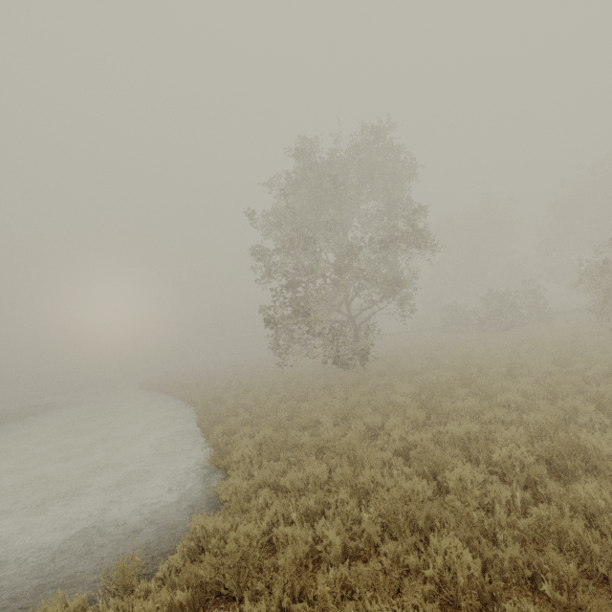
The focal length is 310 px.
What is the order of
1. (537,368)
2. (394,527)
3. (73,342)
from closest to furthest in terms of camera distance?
(394,527) < (537,368) < (73,342)

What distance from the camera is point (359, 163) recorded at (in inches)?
645

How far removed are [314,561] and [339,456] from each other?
116 inches

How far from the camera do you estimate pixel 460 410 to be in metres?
8.64

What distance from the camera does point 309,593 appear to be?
147 inches

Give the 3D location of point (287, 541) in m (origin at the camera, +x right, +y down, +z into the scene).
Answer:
(-0.31, 3.94, 5.11)

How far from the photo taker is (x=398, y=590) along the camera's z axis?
3.83 m

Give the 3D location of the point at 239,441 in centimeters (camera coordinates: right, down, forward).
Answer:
(-216, 440, 996)

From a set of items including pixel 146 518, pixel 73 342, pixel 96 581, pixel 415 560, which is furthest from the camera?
pixel 73 342

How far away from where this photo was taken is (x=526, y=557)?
362 centimetres

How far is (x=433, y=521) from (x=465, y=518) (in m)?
0.53

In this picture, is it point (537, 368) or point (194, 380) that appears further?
point (194, 380)

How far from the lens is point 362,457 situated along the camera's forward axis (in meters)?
6.36

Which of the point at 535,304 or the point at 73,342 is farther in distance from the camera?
the point at 73,342

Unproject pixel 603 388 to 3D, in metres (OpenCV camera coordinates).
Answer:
(7.51, 2.08, 7.71)

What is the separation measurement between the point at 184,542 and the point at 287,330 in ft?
47.6

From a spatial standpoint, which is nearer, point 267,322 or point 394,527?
point 394,527
